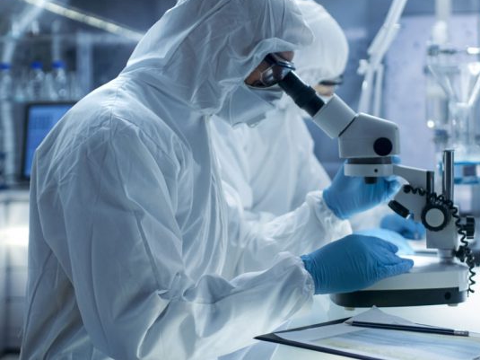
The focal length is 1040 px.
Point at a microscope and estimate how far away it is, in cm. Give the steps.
Pixel: (407, 203)
Opposite edges: (269, 57), (458, 302)
Size in the image = √((458 − 269)² + (302 − 57)²) = 309 px
Actual size ≈ 46.3 cm
Distance = focal length × actual size ÷ size in the image = 1040 × 46.3 ÷ 309 = 155.8 cm
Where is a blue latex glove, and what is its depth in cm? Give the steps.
Pixel: (353, 264)
Opposite edges: (307, 270), (413, 261)
Size in the image = √((413 − 307)² + (270 − 261)²) = 106 px
Actual size ≈ 15.3 cm
Distance = focal length × actual size ÷ size in the image = 1040 × 15.3 ÷ 106 = 150.1 cm
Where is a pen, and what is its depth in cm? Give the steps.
Pixel: (412, 329)
Opposite edges: (351, 323), (468, 333)
Size in the image = √((468 − 351)² + (333 − 323)²) = 117 px
Actual size ≈ 16.0 cm
Distance = focal length × actual size ÷ size in the image = 1040 × 16.0 ÷ 117 = 142.2 cm
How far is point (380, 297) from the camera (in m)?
1.554
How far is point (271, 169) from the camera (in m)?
2.445
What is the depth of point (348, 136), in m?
1.534
